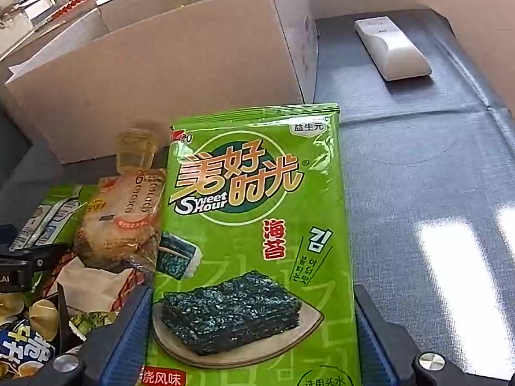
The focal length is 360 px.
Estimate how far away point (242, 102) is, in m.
0.269
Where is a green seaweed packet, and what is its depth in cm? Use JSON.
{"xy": [250, 378], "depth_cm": 10.0}
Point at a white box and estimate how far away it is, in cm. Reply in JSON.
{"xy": [164, 63], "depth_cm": 25.3}
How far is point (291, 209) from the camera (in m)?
0.127
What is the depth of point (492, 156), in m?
0.200
